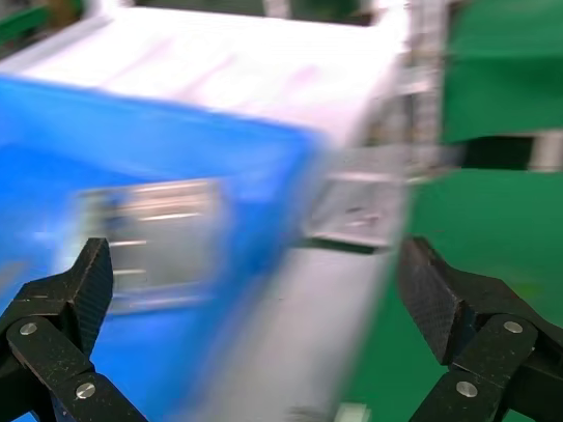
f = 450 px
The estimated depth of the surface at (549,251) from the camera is 64.6 centimeters.
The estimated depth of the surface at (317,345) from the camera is 67.4 centimeters.
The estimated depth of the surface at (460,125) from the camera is 141.0 centimeters.
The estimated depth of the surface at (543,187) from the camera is 75.5 centimeters.
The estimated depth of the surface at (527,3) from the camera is 146.6 centimeters.
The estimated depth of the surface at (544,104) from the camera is 129.0 centimeters.
